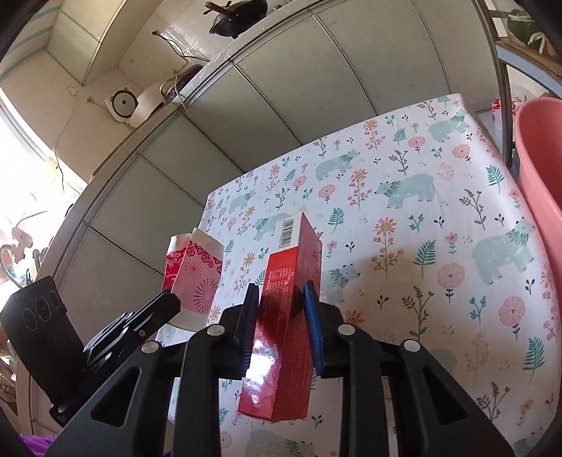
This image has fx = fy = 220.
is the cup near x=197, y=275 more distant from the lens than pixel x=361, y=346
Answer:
Yes
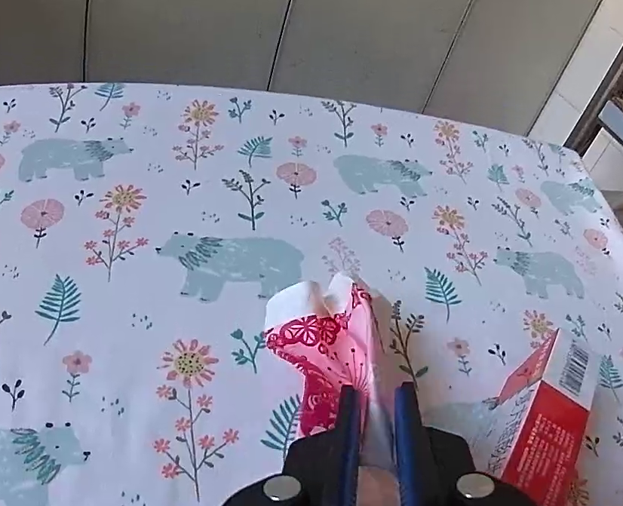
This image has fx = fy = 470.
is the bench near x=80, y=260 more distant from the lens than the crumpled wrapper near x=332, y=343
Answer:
Yes
